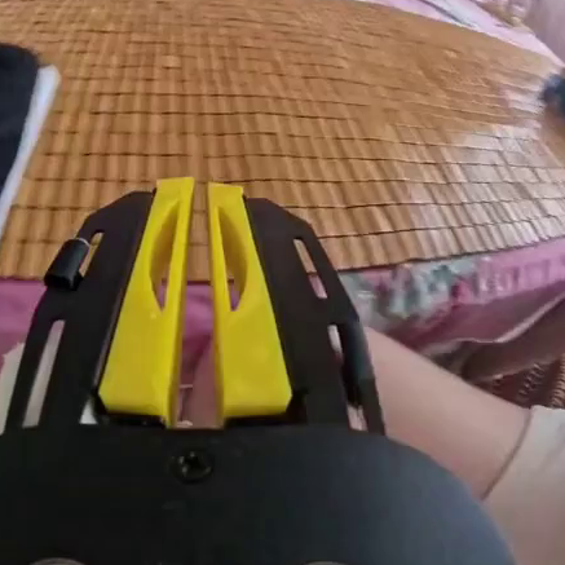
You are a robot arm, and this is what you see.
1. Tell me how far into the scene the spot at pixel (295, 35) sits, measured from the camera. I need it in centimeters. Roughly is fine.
69 cm
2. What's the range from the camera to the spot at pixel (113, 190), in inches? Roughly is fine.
16 in
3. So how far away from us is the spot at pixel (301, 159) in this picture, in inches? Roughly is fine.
20 in
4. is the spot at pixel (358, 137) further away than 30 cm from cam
Yep
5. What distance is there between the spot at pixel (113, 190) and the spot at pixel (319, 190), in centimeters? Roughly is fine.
27 cm
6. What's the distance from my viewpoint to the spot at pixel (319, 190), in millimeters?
485 mm
